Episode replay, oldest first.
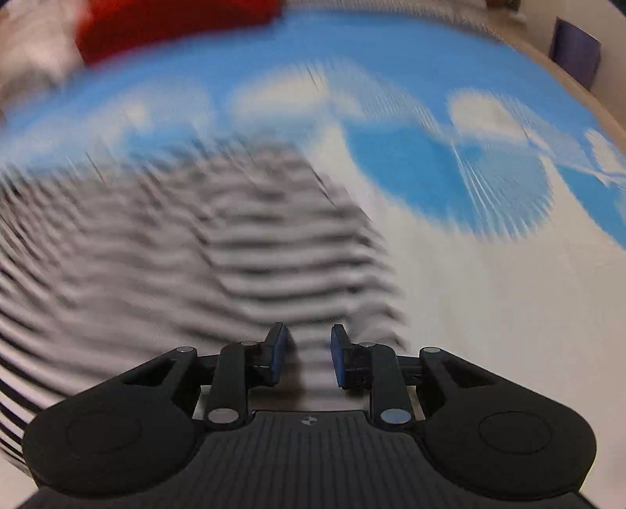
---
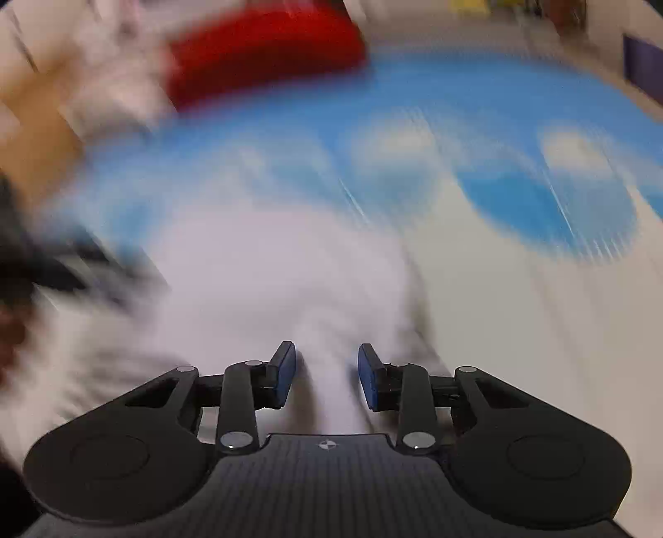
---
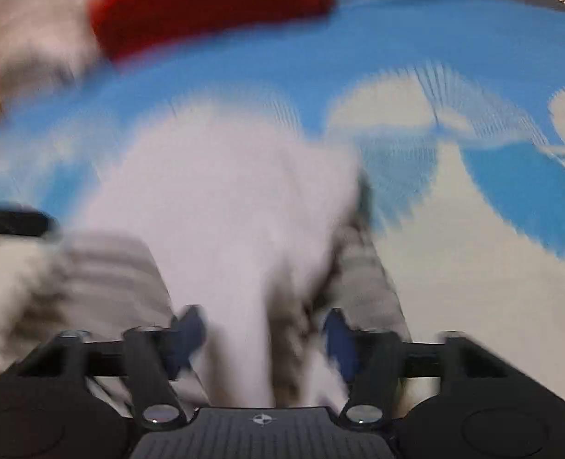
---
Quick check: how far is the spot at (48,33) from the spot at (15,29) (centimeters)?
16.4 centimeters
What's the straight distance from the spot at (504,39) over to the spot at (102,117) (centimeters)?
88.7 centimeters
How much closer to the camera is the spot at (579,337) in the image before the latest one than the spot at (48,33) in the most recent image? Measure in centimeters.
51.0 centimeters
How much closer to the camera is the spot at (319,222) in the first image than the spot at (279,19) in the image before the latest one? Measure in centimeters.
44.0 centimeters
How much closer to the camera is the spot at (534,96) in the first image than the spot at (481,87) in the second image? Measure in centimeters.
20.7 centimeters
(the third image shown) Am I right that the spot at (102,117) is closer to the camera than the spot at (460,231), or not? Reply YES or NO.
NO
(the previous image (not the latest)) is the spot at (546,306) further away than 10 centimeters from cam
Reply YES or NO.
YES
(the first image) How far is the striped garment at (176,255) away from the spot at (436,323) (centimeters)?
18.5 centimeters
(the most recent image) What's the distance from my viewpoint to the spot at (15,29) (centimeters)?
70.7 centimeters
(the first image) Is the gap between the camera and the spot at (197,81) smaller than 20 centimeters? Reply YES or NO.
NO
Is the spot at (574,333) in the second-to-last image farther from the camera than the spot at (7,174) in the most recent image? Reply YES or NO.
NO
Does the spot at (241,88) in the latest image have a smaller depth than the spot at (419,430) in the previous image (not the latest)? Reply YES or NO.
NO
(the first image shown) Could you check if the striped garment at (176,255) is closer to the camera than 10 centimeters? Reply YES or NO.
NO
